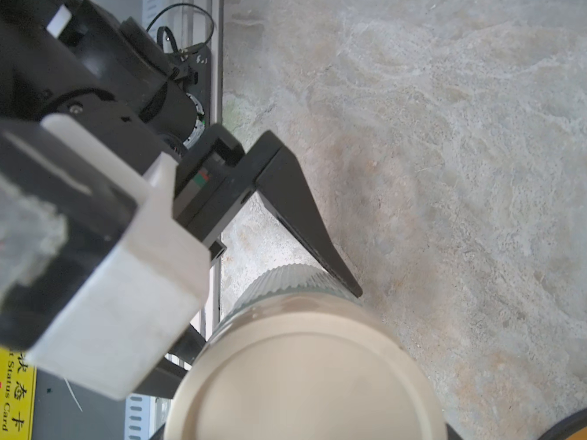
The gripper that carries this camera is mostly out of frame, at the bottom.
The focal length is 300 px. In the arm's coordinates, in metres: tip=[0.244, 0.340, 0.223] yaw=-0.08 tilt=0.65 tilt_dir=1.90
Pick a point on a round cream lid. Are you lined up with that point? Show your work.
Round cream lid: pixel (304, 426)
Where the gripper would land if lowered vertically: (306, 433)
Error right in the image: about 0.004 m
Error up in the image: about 0.007 m
Image right, in the arm's axes = (cos(yaw), sin(yaw)) = (cos(-0.08), sin(-0.08)) = (0.997, -0.080)
Image up, in the arm's axes = (-sin(yaw), cos(yaw)) = (0.080, 0.997)
Move = error right * image right + error up * image up = 0.004 * (0.997, -0.080) + 0.007 * (0.080, 0.997) = (0.005, 0.007) m
Goal = tip + move = (0.244, 0.340) + (0.005, 0.007) = (0.249, 0.347) m
Distance to move = sqrt(0.005^2 + 0.007^2) = 0.009 m
Lined up (within 0.02 m)? 0.009 < 0.02, so yes
